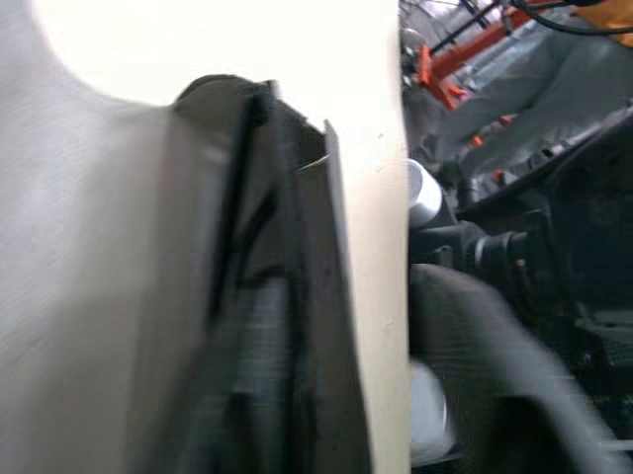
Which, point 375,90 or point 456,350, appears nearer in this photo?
point 456,350

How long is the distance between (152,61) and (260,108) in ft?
0.20

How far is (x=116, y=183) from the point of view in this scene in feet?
0.37

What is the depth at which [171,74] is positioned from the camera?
139mm

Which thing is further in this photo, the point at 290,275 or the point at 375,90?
the point at 375,90

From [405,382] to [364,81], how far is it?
0.561 feet

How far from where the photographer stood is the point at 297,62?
0.20m

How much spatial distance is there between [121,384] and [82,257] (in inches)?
1.36

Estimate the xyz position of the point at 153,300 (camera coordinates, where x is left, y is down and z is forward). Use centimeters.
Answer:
(4.6, 1.8, 10.8)

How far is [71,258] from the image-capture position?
0.10 metres

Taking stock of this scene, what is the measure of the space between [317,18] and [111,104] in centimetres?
14.8

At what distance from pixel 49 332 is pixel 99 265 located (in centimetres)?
2.0

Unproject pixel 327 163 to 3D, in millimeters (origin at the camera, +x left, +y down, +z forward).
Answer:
(-3, -21, 111)

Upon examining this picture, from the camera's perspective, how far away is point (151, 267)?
4.36 inches

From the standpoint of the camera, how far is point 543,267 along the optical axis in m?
0.27

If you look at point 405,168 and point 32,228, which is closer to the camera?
point 32,228

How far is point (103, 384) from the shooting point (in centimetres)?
9.5

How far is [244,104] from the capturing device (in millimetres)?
107

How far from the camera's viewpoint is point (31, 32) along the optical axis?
0.11 metres

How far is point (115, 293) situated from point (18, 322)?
22mm

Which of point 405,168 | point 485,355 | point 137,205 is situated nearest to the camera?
point 485,355

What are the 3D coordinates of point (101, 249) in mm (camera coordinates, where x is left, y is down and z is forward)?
(59, 3, 104)

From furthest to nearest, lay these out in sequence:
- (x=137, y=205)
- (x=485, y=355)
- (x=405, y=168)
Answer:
(x=405, y=168)
(x=137, y=205)
(x=485, y=355)
